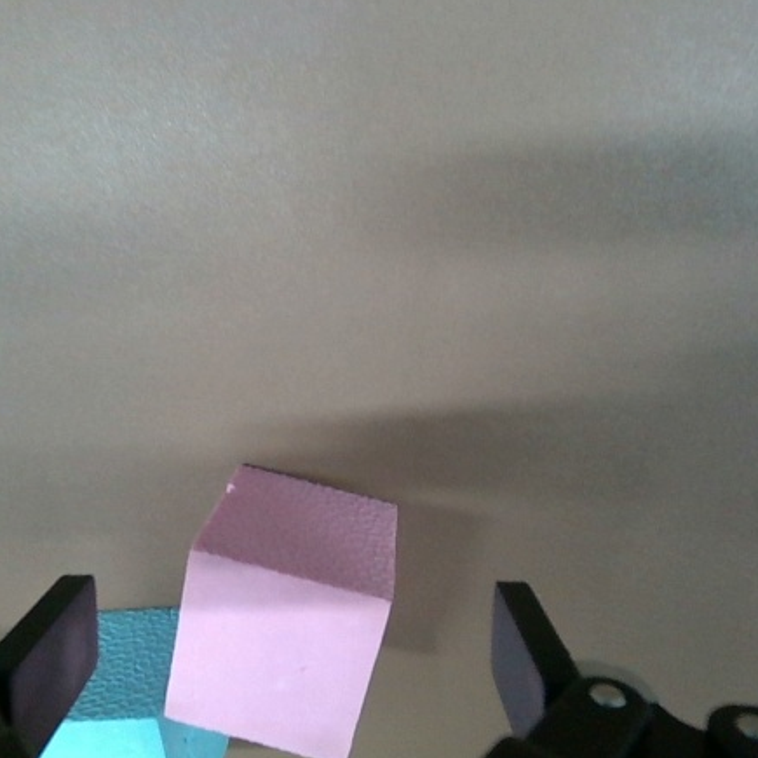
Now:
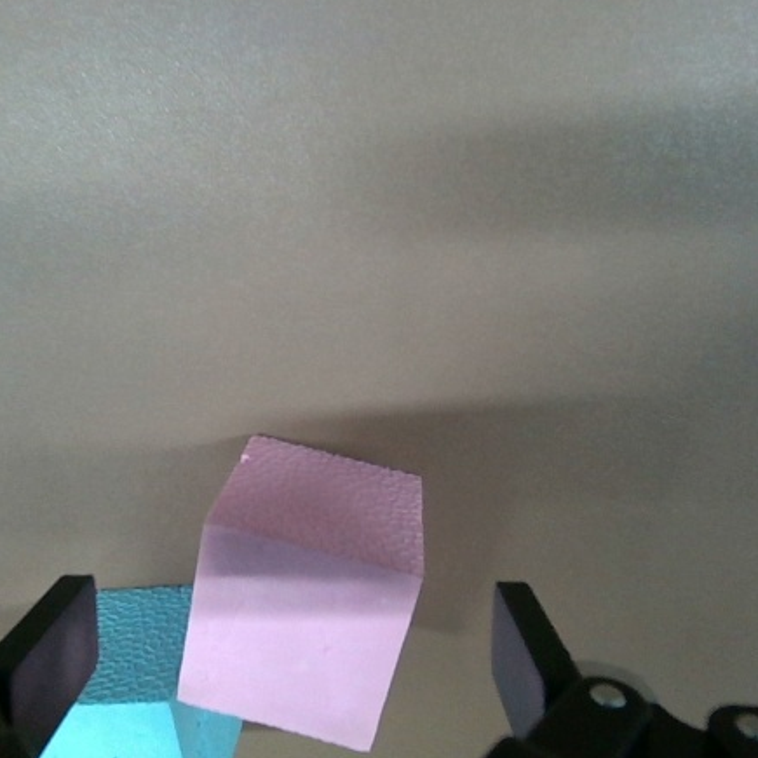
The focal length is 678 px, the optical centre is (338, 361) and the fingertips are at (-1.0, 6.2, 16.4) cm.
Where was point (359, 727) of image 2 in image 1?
[335, 743]
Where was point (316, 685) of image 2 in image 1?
[294, 703]
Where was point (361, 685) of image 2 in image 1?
[336, 703]
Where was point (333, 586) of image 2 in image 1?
[309, 609]
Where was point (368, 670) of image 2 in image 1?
[342, 688]
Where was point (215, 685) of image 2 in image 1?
[199, 703]
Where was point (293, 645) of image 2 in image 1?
[272, 665]
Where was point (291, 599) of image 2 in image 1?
[270, 622]
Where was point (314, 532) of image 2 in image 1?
[292, 558]
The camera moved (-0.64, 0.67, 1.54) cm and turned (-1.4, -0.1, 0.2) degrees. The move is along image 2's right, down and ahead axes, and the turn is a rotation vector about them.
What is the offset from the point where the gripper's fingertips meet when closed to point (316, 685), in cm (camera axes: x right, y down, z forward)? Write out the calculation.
Same point in image 1: (294, 703)
Lens distortion: small
With the camera's turn undone = (294, 703) rotated by (1.4, 0.1, -0.2) degrees = (297, 683)
Shift in x = 297 − 316 = -19 px
Pixels from centre = 297 − 338 = -41 px
Depth = (focal length × move right − pixels from centre × move ahead) ÷ shift = (678 × (-0.64) − (-41) × 1.54) ÷ (-19) = (-433.92 − (-63.14)) ÷ (-19) = -370.78 ÷ (-19) = 19.5 cm
Right of the camera = (x − centre x) × depth ÷ focal length = (316 − 338) × 19.5 ÷ 678 = -0.6 cm
Down from the camera = (y − centre y) × depth ÷ focal length = (685 − 361) × 19.5 ÷ 678 = 9.3 cm
Offset = (right, down, depth) − fingertips = (-0.6, 9.3, 19.5) − (-1.0, 6.2, 16.4) = (0.4, 3.1, 3.1) cm
If I closed now, would that point be between the fingertips? no
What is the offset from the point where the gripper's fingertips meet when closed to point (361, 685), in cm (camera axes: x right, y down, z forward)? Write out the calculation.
Same point in image 1: (336, 703)
Lens distortion: small
With the camera's turn undone = (336, 703) rotated by (1.4, 0.1, -0.2) degrees = (338, 682)
Shift in x = 338 − 361 = -23 px
Pixels from centre = 338 − 338 = 0 px
Depth = (focal length × move right − pixels from centre × move ahead) ÷ shift = (678 × (-0.64) − 0 × 1.54) ÷ (-23) = (-433.92 − 0) ÷ (-23) = -433.92 ÷ (-23) = 18.9 cm
Right of the camera = (x − centre x) × depth ÷ focal length = (361 − 338) × 18.9 ÷ 678 = 0.6 cm
Down from the camera = (y − centre y) × depth ÷ focal length = (685 − 361) × 18.9 ÷ 678 = 9.0 cm
Offset = (right, down, depth) − fingertips = (0.6, 9.0, 18.9) − (-1.0, 6.2, 16.4) = (1.6, 2.8, 2.5) cm
If I closed now, would that point be between the fingertips? no
